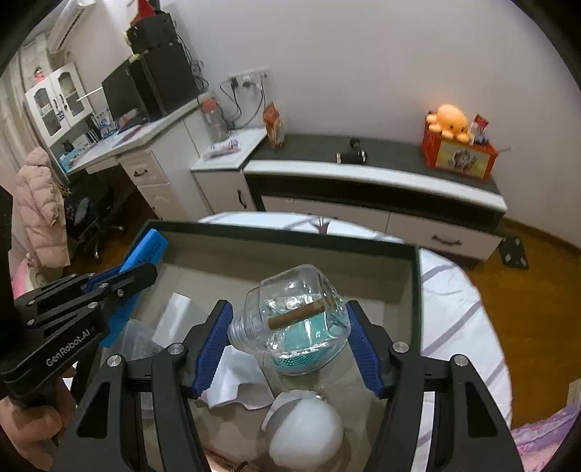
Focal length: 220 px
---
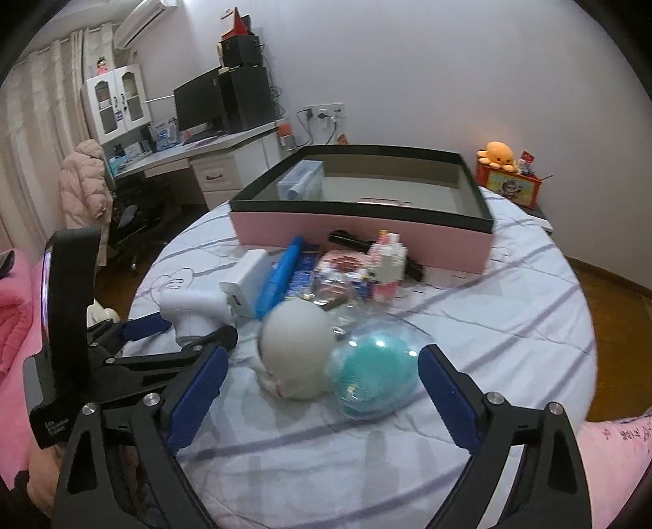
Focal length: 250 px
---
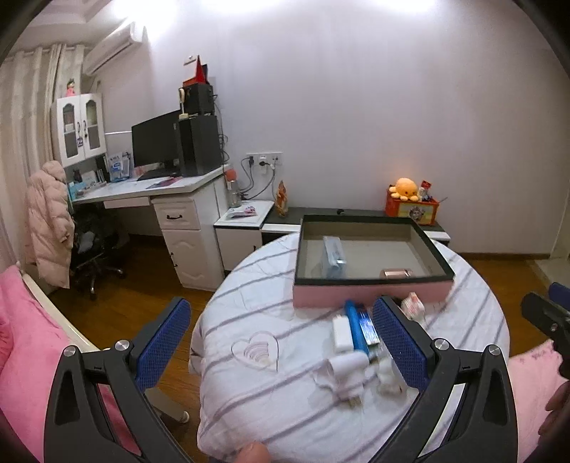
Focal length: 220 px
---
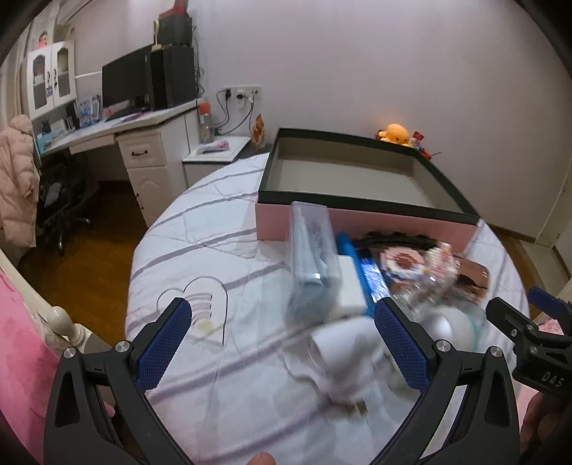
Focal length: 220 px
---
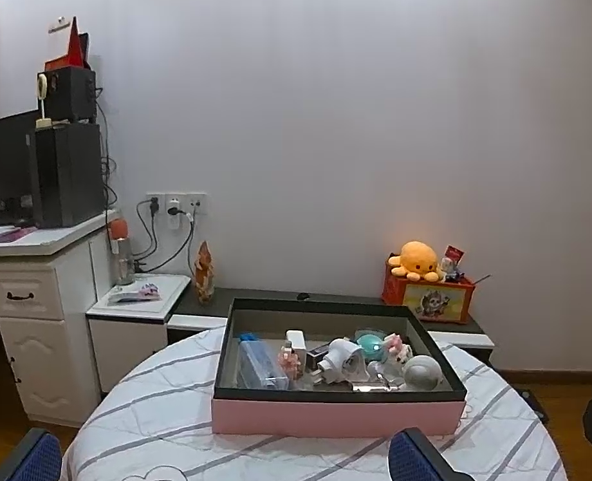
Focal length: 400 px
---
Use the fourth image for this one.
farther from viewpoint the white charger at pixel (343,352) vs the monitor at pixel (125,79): monitor
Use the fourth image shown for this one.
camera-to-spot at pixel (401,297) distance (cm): 17
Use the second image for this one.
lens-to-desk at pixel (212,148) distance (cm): 101
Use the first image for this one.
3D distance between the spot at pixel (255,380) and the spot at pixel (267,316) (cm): 7
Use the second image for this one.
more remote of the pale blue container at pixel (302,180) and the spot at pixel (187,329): pale blue container at pixel (302,180)
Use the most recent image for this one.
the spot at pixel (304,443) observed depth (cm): 37
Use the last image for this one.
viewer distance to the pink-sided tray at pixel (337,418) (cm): 38
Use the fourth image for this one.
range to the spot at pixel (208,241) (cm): 23
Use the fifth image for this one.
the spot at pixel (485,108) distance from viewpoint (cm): 149
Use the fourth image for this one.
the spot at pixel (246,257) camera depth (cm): 22
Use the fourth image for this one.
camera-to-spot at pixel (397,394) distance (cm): 12
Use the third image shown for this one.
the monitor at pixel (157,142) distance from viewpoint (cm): 135
